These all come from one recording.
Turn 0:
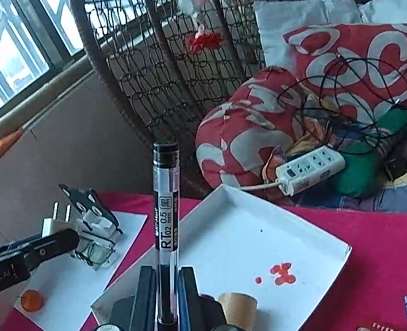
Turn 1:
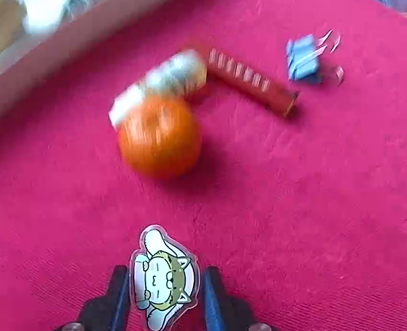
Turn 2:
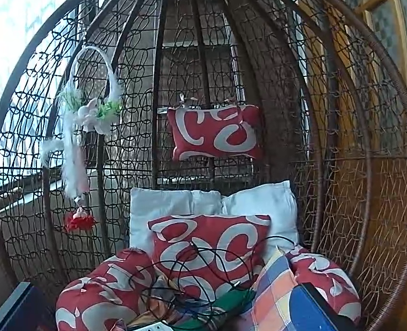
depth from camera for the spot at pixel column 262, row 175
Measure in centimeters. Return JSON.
{"estimate_cm": 104.7}
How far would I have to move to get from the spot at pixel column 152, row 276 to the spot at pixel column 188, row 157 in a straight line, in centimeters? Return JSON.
{"estimate_cm": 41.9}
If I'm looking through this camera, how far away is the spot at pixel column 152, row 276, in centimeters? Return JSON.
{"estimate_cm": 81.4}
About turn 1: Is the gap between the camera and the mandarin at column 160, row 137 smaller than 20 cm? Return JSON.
{"estimate": true}
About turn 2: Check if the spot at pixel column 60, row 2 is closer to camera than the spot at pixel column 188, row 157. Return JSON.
{"estimate": false}
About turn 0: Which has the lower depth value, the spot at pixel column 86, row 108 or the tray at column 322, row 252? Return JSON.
{"estimate": "tray at column 322, row 252"}
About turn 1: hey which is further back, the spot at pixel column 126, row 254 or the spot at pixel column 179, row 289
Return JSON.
{"estimate": "spot at pixel column 126, row 254"}
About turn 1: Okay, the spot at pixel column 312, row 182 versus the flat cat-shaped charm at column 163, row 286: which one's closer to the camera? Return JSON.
{"estimate": "flat cat-shaped charm at column 163, row 286"}
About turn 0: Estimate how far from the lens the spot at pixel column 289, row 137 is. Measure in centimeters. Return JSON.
{"estimate_cm": 58.3}
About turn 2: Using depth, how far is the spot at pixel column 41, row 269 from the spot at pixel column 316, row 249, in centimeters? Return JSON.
{"estimate_cm": 79.2}
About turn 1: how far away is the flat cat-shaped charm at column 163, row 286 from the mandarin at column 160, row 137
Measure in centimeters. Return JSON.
{"estimate_cm": 6.1}
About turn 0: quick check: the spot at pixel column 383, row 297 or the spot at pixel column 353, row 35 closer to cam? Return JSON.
{"estimate": "spot at pixel column 383, row 297"}
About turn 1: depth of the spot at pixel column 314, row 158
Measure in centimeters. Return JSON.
{"estimate_cm": 15.6}
